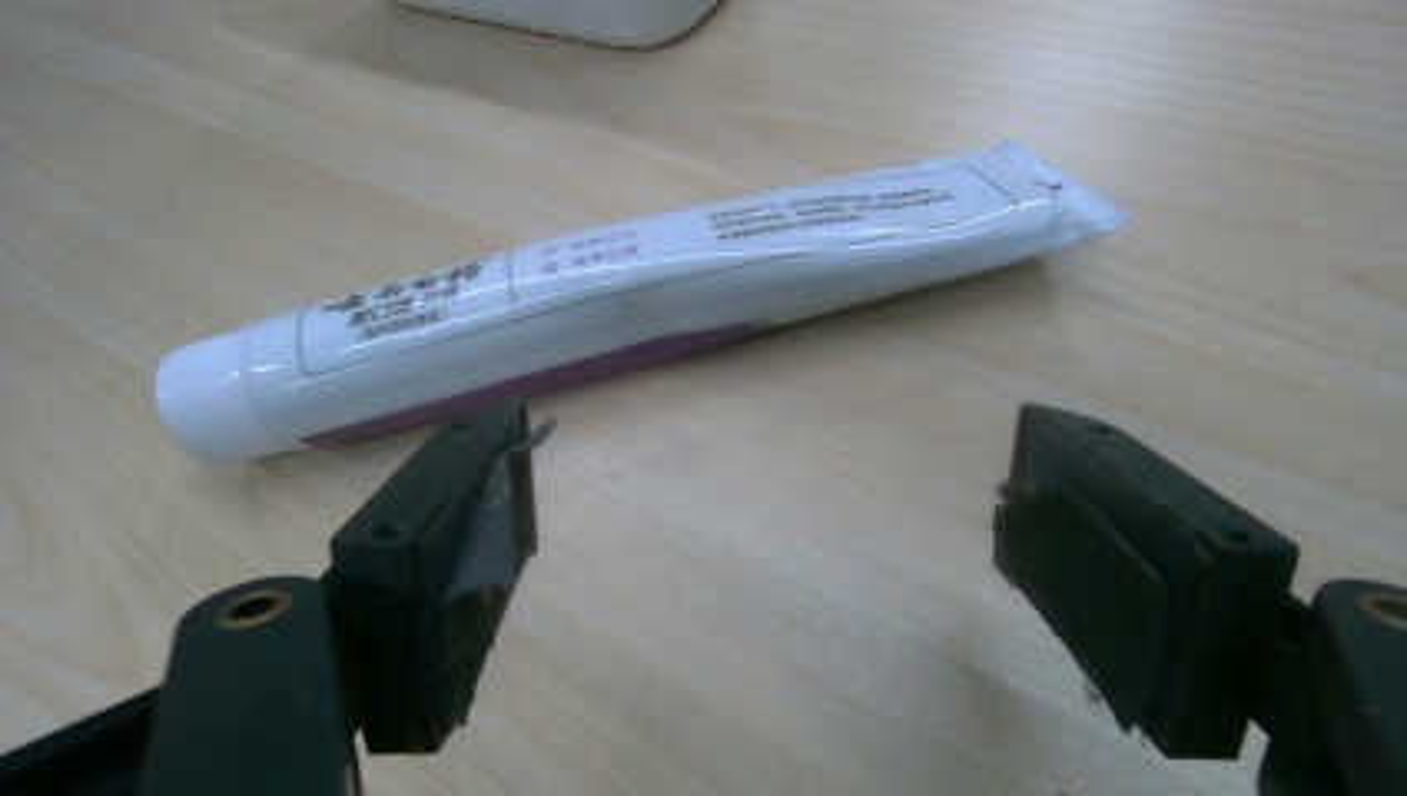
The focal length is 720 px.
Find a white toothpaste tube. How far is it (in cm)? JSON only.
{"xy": [589, 306], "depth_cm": 14.5}
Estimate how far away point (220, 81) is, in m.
0.269
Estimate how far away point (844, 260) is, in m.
0.145
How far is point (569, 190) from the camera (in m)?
0.204
